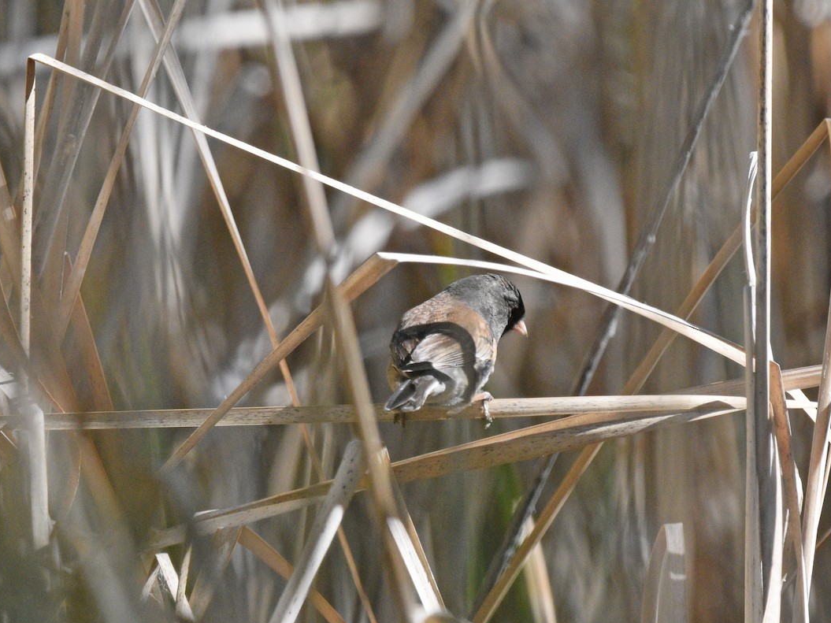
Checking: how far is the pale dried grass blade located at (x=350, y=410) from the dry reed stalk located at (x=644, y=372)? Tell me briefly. Around 8.2 inches, point to point.
